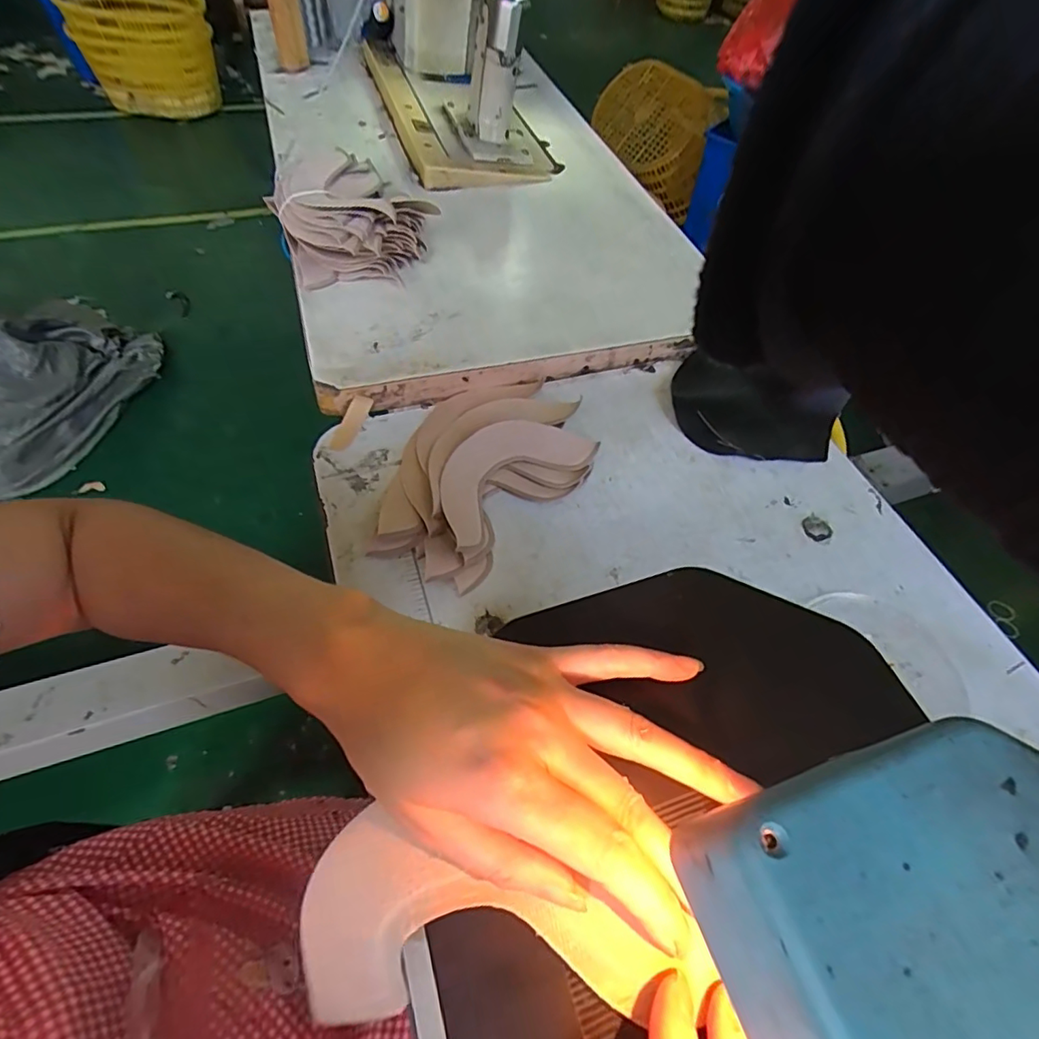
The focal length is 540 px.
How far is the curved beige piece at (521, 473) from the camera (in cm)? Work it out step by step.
Endpoints: (455, 539), (597, 443)
Physical span ≈ 16.4 cm
Apparent span = sqrt((597 - 455)^2 + (539 - 443)^2) = 171 px
Distance from the camera = focal length * physical span / apparent span = 540 * 16.4 / 171 = 51.8 cm
